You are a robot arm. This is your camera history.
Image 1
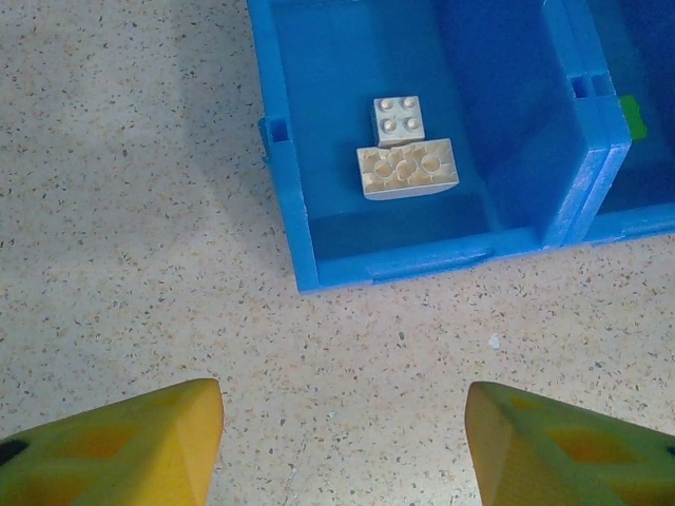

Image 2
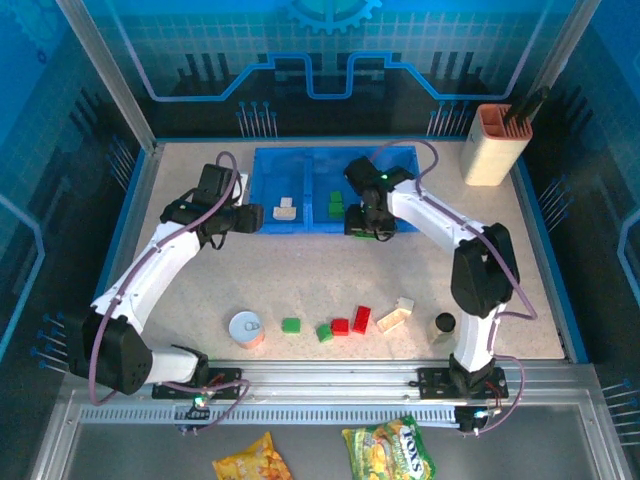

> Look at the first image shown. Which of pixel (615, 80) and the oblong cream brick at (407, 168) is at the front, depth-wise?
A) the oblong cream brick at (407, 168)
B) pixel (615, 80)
A
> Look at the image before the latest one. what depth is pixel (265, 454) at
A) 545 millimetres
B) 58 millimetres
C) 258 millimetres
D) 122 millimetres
C
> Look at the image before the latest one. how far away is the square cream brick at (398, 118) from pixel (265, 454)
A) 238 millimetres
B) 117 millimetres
A
